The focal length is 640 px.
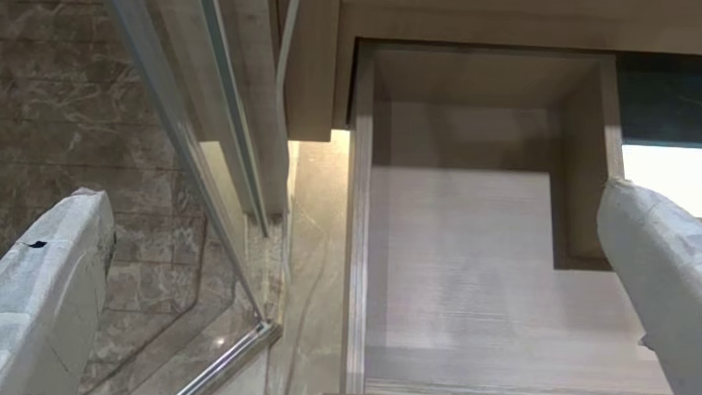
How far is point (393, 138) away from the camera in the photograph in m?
0.739

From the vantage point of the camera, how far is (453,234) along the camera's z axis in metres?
0.710

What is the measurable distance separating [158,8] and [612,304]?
580mm

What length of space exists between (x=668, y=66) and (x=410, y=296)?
423 mm

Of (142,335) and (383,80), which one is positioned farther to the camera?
(142,335)

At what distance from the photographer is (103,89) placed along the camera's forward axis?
0.960 m

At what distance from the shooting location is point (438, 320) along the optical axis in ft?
2.221

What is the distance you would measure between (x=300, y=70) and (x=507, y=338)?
349 millimetres

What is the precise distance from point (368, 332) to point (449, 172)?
0.203 m

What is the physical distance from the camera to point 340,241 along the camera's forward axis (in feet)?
3.067

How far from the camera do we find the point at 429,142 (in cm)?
74.2

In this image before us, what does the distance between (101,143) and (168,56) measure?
2.188ft

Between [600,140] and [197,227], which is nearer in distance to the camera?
[600,140]

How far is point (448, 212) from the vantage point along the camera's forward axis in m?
0.717

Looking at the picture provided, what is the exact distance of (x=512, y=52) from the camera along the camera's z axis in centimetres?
65.6

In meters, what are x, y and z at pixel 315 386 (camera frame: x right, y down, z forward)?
(-0.050, 0.256, 0.857)

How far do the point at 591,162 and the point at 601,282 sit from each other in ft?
0.458

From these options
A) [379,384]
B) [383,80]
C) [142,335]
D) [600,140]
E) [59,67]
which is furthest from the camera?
[59,67]

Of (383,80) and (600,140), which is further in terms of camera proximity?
(383,80)

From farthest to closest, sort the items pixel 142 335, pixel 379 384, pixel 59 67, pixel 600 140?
pixel 59 67 > pixel 142 335 > pixel 600 140 > pixel 379 384

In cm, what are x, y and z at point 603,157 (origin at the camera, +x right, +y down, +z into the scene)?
(23.9, -3.8, 63.5)

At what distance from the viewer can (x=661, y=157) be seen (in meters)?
0.768

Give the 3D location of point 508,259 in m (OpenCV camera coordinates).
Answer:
(0.168, 0.067, 0.707)
